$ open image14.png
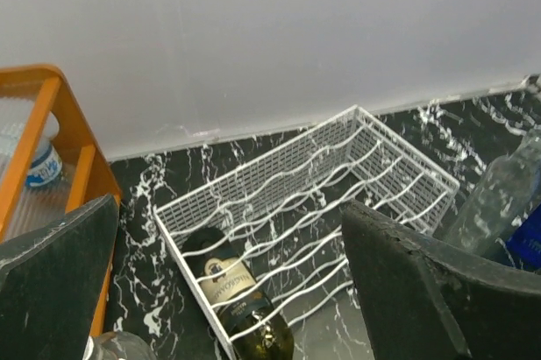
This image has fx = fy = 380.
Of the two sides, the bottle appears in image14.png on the right.
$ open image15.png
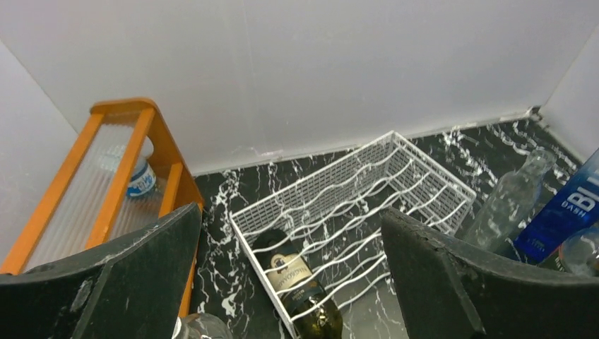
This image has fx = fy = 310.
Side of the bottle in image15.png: right.
